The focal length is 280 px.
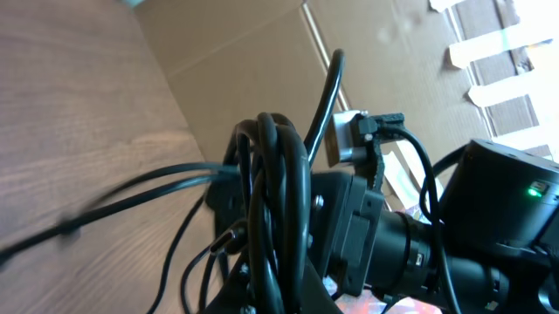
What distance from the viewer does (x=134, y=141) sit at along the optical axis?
24.01 inches

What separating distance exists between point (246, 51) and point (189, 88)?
0.200 m

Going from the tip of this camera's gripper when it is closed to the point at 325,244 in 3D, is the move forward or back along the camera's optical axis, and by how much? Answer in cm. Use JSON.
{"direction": "forward", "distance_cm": 5.1}

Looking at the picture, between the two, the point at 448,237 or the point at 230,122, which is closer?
the point at 448,237

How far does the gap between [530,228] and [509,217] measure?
0.015 m

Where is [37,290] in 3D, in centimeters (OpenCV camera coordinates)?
(-30.7, 16.8, 35.5)

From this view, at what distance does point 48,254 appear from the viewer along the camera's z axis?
0.380 meters

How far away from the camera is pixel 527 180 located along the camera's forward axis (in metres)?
0.164

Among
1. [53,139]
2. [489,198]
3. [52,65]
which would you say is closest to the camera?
[489,198]

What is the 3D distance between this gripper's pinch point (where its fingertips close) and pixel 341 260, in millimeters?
74

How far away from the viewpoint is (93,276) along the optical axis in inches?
16.68

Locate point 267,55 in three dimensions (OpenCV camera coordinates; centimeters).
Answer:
(-3.3, -27.0, 75.1)

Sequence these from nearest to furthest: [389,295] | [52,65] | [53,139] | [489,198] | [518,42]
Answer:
[489,198]
[389,295]
[53,139]
[52,65]
[518,42]

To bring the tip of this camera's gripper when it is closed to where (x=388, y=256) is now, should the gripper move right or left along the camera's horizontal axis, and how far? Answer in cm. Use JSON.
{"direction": "right", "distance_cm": 7.2}

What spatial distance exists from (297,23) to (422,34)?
30.5cm

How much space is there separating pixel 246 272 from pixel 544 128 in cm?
88.6

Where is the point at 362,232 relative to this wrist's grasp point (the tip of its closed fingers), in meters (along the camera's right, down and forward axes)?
(0.047, 0.009, 0.066)

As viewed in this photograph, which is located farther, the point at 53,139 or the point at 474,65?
the point at 474,65

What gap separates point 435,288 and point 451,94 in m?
0.646

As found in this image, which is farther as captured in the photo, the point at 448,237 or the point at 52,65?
the point at 52,65

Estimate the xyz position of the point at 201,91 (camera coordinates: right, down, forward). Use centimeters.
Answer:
(-22.5, -18.9, 80.6)

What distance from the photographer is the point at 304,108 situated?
2.506ft

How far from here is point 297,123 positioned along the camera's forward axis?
0.776m

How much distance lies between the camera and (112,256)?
1.519 feet

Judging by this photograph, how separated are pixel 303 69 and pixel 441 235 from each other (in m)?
0.619

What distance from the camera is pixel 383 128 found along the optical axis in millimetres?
210

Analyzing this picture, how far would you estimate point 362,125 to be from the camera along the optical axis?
0.675ft
